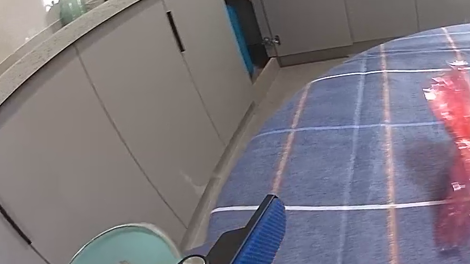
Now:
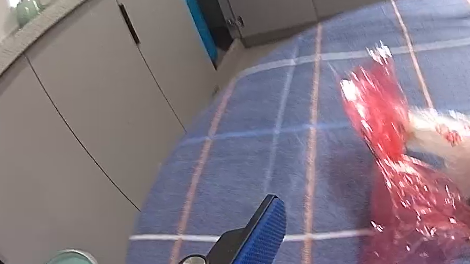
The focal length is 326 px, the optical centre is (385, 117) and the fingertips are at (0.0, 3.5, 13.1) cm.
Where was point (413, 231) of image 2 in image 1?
out of view
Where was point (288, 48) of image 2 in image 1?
[357, 60]
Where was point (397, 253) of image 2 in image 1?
[469, 216]
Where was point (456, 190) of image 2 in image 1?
out of view
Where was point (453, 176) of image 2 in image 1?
out of view
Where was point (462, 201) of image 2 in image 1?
out of view
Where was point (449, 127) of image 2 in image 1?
out of view
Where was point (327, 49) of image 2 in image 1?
[391, 64]
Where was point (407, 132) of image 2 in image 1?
out of view
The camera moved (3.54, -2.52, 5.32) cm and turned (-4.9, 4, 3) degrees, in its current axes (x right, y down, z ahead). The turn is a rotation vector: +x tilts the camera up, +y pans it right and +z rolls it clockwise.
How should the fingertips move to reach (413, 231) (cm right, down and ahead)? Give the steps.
Match in image 1: out of view, so can't triangulate
Depth ≈ 14.6 cm
Right of the camera ≈ 1.3 cm
Down from the camera ≈ 5.4 cm
From the fingertips = (right, down, depth) - fingertips = (1.3, 5.4, 14.6) - (0.0, 3.5, 13.1) = (1.3, 1.9, 1.5) cm
Between the fingers? no
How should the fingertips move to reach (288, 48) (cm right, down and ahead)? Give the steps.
Match in image 1: (357, 60)
Lens distortion: too large to triangulate
Depth ≈ 33.4 cm
Right of the camera ≈ -10.4 cm
Down from the camera ≈ -7.5 cm
From the fingertips = (right, down, depth) - fingertips = (-10.4, -7.5, 33.4) - (0.0, 3.5, 13.1) = (-10.4, -11.0, 20.3) cm
Between the fingers? no
